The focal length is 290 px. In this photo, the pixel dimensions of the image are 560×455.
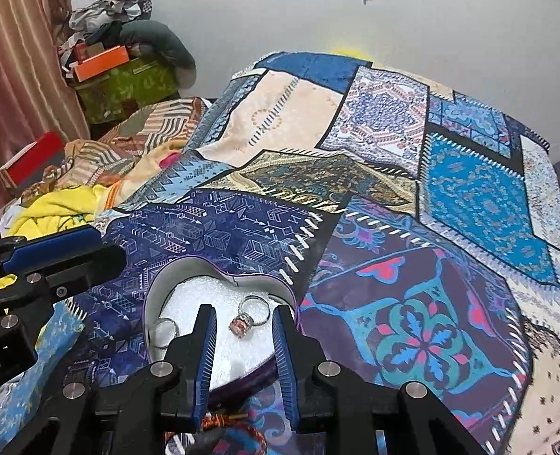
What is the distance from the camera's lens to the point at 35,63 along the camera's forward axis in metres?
1.008

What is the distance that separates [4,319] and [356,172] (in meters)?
0.359

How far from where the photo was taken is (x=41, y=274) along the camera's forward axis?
0.084 meters

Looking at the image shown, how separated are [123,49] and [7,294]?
4.915ft

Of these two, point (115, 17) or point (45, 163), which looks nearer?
point (45, 163)

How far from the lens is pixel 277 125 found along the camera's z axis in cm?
48.8

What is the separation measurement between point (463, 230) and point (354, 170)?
0.157 m

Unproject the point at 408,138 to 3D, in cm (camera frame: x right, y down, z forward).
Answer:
(23.2, -15.7, 46.2)

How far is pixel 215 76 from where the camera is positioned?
145.5 centimetres

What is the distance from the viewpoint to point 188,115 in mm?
883

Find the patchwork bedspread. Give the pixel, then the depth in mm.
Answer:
(412,215), 272 mm

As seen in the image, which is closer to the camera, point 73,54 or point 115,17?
point 115,17

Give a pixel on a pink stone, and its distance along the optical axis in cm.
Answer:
[239, 328], 16.5 cm

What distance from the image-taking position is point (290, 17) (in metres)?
1.085

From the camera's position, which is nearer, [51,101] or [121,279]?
[121,279]

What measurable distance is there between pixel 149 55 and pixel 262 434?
5.441ft

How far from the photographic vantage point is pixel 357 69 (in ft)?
1.875

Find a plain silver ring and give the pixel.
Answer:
(162,332)

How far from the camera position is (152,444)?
45mm

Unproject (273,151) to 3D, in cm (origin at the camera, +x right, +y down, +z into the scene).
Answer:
(-0.8, -11.7, 43.7)
